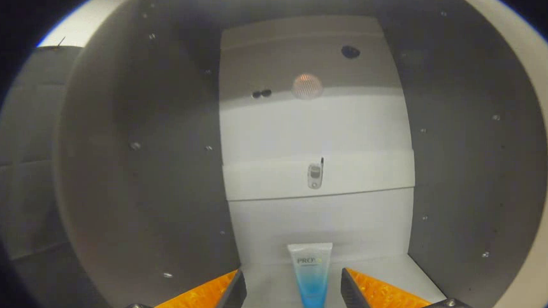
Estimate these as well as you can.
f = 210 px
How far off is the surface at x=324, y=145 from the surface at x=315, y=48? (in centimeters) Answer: Approximately 22.3cm.
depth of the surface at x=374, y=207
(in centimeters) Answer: It's roughly 30.6cm from the lens.
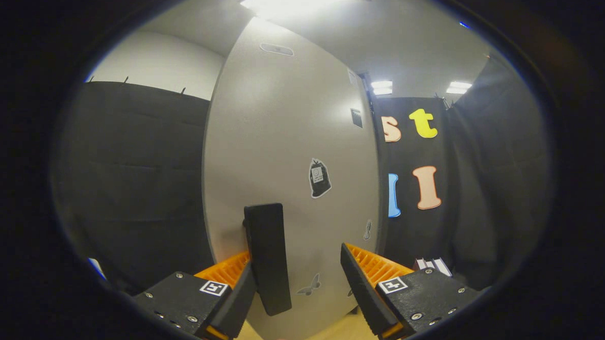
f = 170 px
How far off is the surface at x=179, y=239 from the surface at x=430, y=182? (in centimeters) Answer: Approximately 163.8cm.
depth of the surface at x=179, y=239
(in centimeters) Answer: It's roughly 78.2cm from the lens.
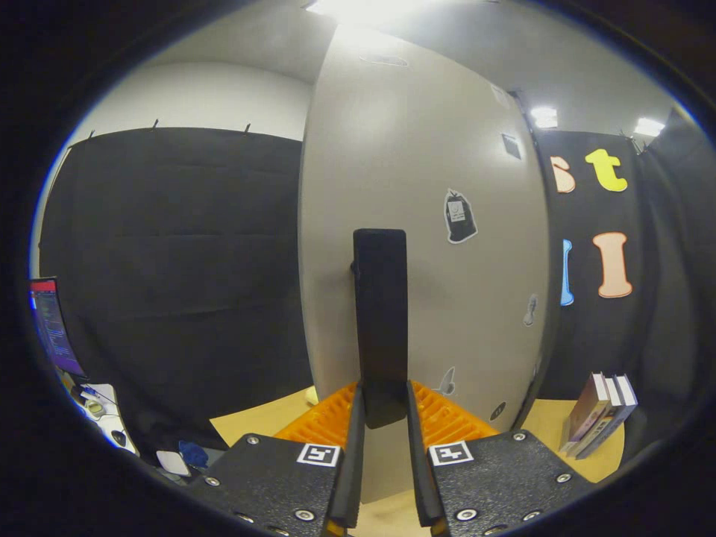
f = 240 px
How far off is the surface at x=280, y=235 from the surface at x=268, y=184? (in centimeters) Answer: Approximately 26.6cm.
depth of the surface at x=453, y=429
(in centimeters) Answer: It's roughly 8.2cm from the lens.
